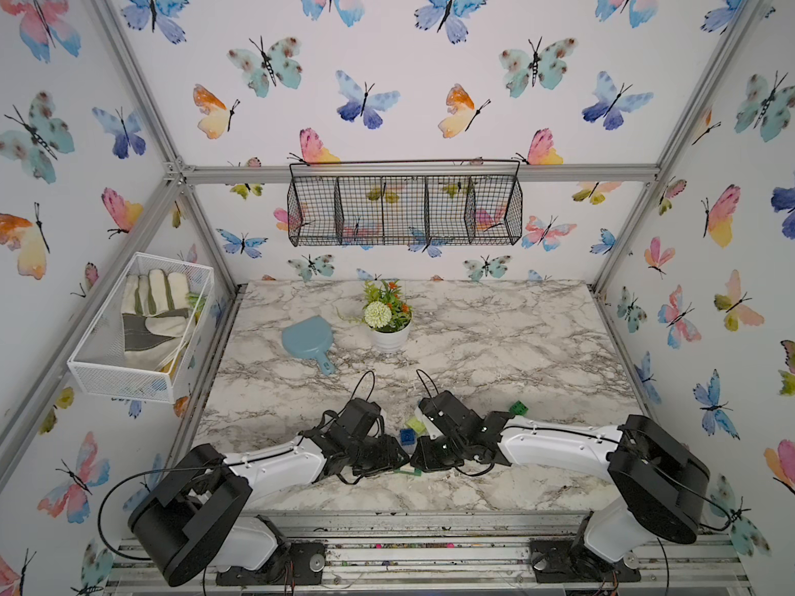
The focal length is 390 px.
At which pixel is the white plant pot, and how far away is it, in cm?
(388, 342), 103.4 cm
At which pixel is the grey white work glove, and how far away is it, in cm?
(159, 320), 76.7 cm
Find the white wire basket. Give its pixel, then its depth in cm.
(164, 305), 79.4 cm
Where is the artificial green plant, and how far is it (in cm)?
(384, 310), 93.3 cm
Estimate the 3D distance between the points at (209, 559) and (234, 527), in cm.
4.4
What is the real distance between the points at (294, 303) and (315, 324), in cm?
11.9
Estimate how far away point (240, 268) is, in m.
1.219
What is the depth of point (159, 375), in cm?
61.9
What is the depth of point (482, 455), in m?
0.627
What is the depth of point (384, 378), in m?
1.026
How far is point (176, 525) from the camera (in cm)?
43.5
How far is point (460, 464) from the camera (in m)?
0.739
